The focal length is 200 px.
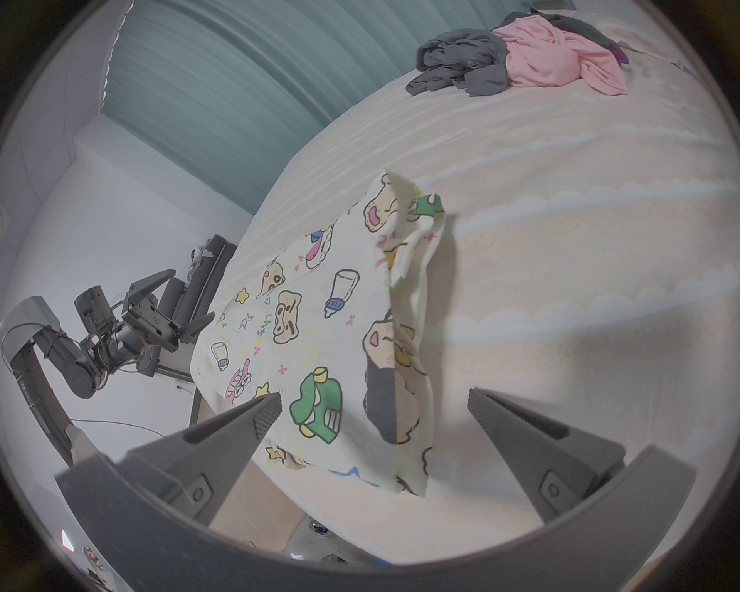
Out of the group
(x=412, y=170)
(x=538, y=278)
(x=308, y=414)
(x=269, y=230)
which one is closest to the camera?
(x=538, y=278)

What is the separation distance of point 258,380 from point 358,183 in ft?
0.93

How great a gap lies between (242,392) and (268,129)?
6.461 ft

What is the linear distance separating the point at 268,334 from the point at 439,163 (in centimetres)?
24.3

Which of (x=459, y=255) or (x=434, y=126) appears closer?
(x=459, y=255)

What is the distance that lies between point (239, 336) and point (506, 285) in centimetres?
24.9

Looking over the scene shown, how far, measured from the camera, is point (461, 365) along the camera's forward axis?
98 millimetres

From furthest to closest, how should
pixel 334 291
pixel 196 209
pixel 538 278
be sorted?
pixel 196 209
pixel 334 291
pixel 538 278

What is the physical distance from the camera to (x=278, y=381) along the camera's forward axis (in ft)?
0.43

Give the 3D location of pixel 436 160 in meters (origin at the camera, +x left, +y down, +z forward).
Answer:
(-0.073, -0.149, 0.185)

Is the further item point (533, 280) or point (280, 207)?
point (280, 207)

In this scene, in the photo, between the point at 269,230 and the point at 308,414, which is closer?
the point at 308,414

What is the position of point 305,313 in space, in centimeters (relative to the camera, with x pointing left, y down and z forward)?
(5.2, 1.3, 15.7)

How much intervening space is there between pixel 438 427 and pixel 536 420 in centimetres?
5.5

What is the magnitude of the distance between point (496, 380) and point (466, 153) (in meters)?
0.20

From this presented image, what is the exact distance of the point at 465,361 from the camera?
9.8 centimetres

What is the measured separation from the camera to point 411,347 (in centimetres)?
9.9

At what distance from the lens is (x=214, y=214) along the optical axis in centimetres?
179.6

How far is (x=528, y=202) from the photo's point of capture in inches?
4.17

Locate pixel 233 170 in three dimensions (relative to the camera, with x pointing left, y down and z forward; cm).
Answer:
(138.9, -128.8, 158.4)

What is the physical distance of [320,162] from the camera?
1.685ft

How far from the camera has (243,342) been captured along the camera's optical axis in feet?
0.62

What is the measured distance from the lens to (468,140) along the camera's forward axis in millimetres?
167
